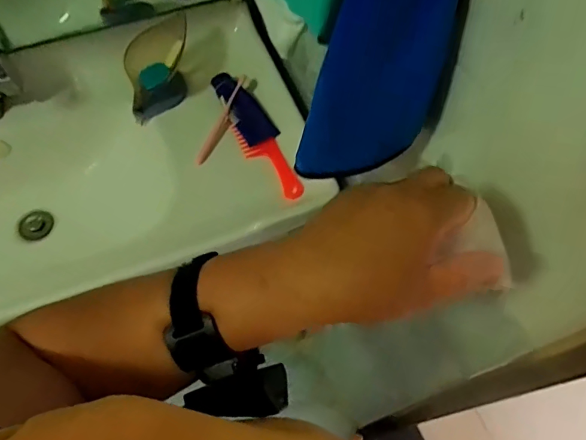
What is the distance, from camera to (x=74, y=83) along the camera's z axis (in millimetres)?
799

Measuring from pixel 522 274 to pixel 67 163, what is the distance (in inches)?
31.08

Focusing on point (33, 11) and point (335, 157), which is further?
point (33, 11)

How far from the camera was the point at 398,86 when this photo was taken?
406mm

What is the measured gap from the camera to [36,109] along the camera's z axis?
2.596 ft

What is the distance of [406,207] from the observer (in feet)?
0.893

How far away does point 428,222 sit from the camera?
10.81 inches

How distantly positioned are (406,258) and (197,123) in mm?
655

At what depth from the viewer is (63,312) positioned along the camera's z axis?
0.320m

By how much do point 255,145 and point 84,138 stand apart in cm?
33.6

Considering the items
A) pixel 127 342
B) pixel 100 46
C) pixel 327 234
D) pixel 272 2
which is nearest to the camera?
pixel 327 234

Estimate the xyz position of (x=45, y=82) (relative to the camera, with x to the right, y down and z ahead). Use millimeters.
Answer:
(-425, -236, 770)

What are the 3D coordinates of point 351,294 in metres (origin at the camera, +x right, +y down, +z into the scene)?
(0.036, 0.046, 0.281)

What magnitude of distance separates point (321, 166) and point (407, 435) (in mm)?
1068

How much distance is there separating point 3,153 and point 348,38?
2.315 ft

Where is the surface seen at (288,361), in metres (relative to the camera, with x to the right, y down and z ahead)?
(-0.013, 0.398, 1.273)

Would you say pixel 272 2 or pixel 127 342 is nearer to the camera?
pixel 127 342

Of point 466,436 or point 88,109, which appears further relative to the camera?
point 466,436

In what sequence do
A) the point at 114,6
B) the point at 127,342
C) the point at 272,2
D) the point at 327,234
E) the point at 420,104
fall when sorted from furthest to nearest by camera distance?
the point at 114,6, the point at 272,2, the point at 420,104, the point at 127,342, the point at 327,234

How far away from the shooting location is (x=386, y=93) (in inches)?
16.24

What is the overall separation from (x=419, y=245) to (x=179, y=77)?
2.125 ft

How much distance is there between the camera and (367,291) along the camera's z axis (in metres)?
0.280

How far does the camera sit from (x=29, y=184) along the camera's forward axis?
2.726 feet
